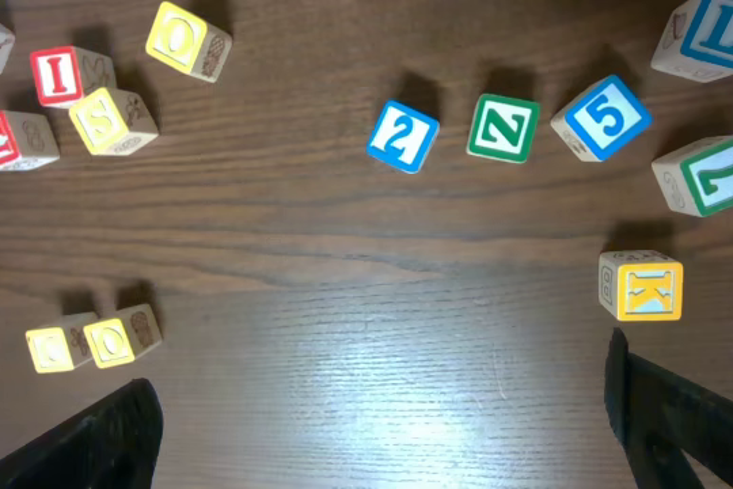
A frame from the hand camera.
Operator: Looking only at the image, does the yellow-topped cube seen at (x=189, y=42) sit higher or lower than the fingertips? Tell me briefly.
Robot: The yellow-topped cube seen at (x=189, y=42) is higher in the image.
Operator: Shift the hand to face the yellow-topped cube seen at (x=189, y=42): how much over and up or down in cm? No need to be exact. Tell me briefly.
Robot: Needs 10 centimeters left and 7 centimeters up to point at the yellow-topped cube seen at (x=189, y=42).
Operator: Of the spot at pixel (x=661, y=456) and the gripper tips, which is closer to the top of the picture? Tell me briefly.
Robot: The gripper tips are nearer the top of the picture than the spot at pixel (x=661, y=456).
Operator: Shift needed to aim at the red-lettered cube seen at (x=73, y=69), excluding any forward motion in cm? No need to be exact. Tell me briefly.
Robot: 17 centimeters left and 6 centimeters up should do it.
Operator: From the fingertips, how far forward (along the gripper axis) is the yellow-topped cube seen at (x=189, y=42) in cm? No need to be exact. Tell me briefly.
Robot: 19 centimeters in the pointing direction.
